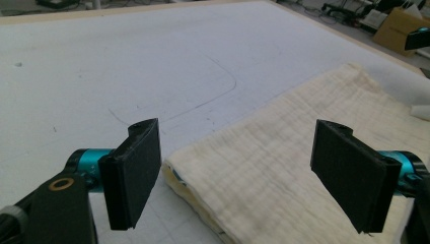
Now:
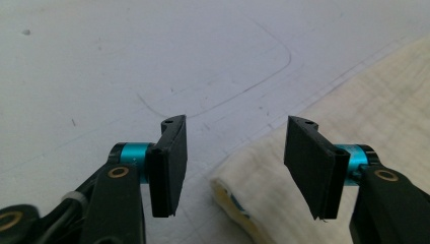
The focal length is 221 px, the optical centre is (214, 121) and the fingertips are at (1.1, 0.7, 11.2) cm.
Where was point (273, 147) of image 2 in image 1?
[210, 141]
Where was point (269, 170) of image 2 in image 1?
[205, 156]
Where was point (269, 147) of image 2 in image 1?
[207, 141]
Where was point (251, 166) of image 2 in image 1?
[192, 154]
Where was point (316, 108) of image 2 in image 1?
[250, 117]
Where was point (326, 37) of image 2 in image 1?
[265, 68]
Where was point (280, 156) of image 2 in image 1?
[214, 147]
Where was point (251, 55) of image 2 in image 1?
[203, 81]
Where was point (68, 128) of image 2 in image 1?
[50, 133]
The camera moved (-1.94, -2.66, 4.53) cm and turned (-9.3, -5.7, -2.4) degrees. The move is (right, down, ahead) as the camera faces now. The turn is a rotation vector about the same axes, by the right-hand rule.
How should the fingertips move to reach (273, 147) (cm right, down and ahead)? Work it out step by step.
Match in image 1: (210, 141)
Lens distortion: small
Corrected for the turn = (210, 141) rotated by (9.3, 5.7, 2.4) degrees = (232, 105)
Shift in y = 105 − 147 = -42 px
Pixels from centre = 105 − 121 = -16 px
Depth = (focal length × move down − pixels from centre × move ahead) / shift = (221 × (-2.66) − (-16) × 4.53) / (-42) = (-587.86 − (-72.48)) / (-42) = -515.38 / (-42) = 12.3 cm
Right of the camera = (x − centre x) × depth / focal length = (273 − 214) × 12.3 / 221 = 3.3 cm
Down from the camera = (y − centre y) × depth / focal length = (147 − 121) × 12.3 / 221 = 1.4 cm
From the fingertips = (right, down, depth) − fingertips = (3.3, 1.4, 12.3) − (1.1, 0.7, 11.2) = (2.2, 0.7, 1.1) cm
Between the fingers? maybe
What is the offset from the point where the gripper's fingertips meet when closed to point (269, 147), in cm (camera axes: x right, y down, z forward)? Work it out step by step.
Match in image 1: (207, 141)
Lens distortion: small
Corrected for the turn = (207, 141) rotated by (9.3, 5.7, 2.4) degrees = (229, 105)
Shift in y = 105 − 147 = -42 px
Pixels from centre = 105 − 121 = -16 px
Depth = (focal length × move down − pixels from centre × move ahead) / shift = (221 × (-2.66) − (-16) × 4.53) / (-42) = (-587.86 − (-72.48)) / (-42) = -515.38 / (-42) = 12.3 cm
Right of the camera = (x − centre x) × depth / focal length = (269 − 214) × 12.3 / 221 = 3.1 cm
Down from the camera = (y − centre y) × depth / focal length = (147 − 121) × 12.3 / 221 = 1.4 cm
From the fingertips = (right, down, depth) − fingertips = (3.1, 1.4, 12.3) − (1.1, 0.7, 11.2) = (2.0, 0.7, 1.1) cm
Between the fingers? maybe
